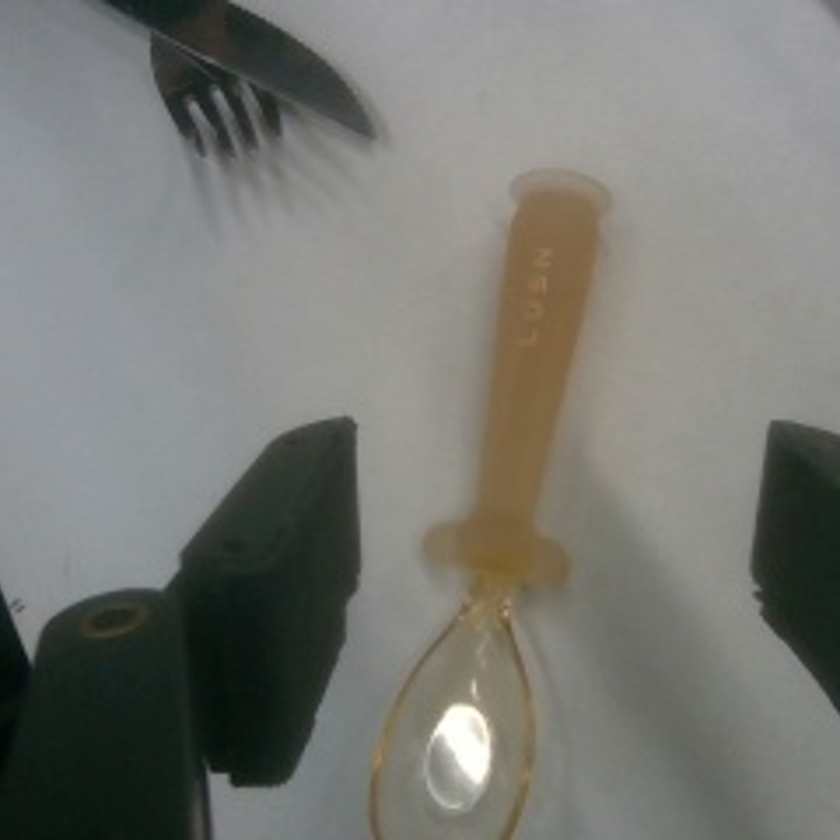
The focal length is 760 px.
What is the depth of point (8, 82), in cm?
18.9
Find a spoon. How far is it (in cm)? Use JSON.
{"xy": [456, 747], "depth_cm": 14.1}
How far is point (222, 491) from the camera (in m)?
0.157
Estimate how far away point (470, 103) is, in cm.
17.6
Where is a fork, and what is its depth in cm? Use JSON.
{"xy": [218, 106], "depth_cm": 18.0}
